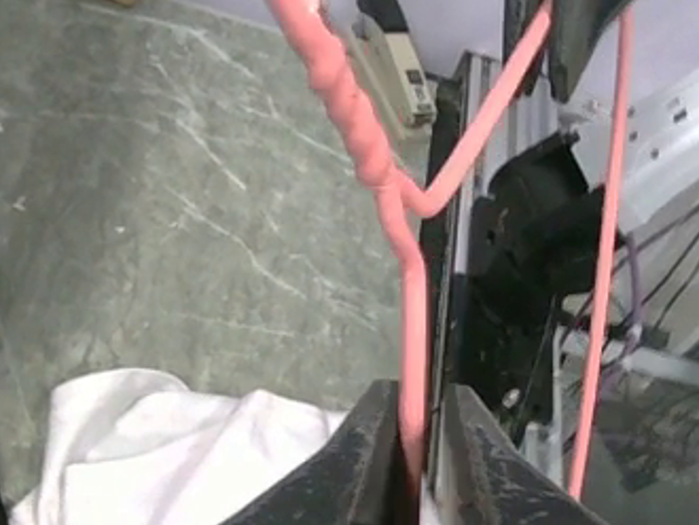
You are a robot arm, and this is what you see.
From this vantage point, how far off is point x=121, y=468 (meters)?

0.460 m

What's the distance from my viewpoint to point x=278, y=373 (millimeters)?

552 mm

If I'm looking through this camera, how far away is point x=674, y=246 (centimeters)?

93.5 cm

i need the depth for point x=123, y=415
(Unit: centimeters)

48.7 cm

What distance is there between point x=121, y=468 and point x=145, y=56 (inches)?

14.7 in

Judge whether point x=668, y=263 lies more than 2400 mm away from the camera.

No

